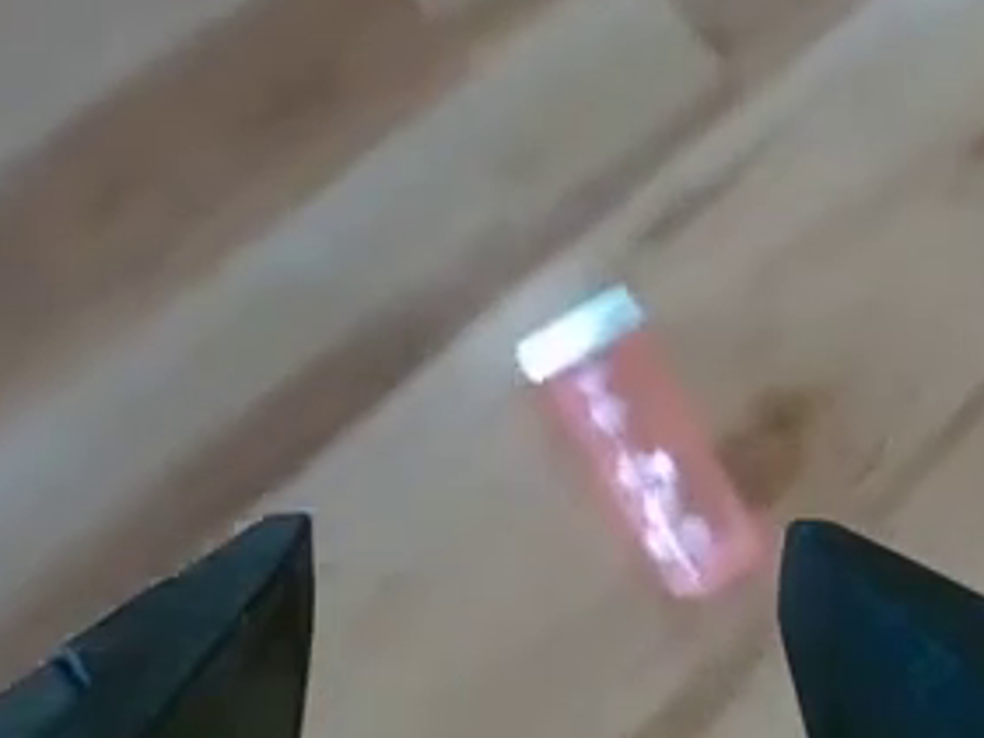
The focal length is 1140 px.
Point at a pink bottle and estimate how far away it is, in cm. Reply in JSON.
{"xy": [593, 369], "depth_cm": 25.3}
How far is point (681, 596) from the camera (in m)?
0.249
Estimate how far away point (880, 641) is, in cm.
8.7
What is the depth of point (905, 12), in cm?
28.1
